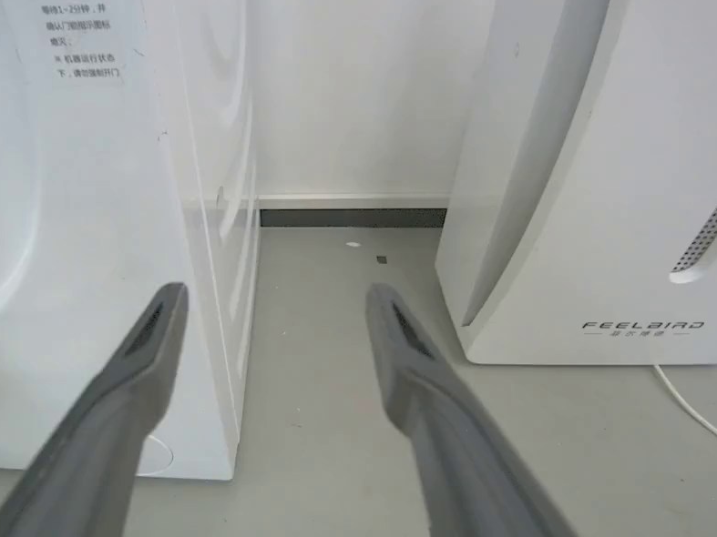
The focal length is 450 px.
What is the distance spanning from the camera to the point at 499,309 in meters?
0.572

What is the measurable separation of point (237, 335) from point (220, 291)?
13.6 cm

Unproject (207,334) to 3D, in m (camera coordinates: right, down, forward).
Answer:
(-0.112, 0.050, 0.322)

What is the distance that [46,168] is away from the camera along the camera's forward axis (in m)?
0.216

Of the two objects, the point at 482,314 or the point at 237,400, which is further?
the point at 482,314

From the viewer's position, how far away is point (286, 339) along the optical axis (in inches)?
26.35

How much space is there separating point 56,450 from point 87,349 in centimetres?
30.0

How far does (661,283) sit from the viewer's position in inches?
21.84

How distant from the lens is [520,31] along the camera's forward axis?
0.469 meters

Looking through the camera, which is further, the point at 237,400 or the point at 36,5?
the point at 237,400

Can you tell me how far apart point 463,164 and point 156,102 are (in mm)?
493

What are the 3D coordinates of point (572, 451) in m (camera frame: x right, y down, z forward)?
(0.250, 0.219, 0.584)

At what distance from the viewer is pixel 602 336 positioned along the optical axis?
62.2cm

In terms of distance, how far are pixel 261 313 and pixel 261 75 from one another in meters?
0.381

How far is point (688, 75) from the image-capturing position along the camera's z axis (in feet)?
1.283

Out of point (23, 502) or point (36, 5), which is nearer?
point (23, 502)

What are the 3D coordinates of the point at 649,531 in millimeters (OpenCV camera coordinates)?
(301, 277, 519)

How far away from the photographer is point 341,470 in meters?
0.527

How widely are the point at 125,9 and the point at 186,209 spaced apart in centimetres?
10.9

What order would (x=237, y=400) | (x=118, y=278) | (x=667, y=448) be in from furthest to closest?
1. (x=667, y=448)
2. (x=237, y=400)
3. (x=118, y=278)

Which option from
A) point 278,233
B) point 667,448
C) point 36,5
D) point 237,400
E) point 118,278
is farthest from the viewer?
point 278,233

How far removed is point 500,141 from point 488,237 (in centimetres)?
10.8

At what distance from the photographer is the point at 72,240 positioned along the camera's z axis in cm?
24.7
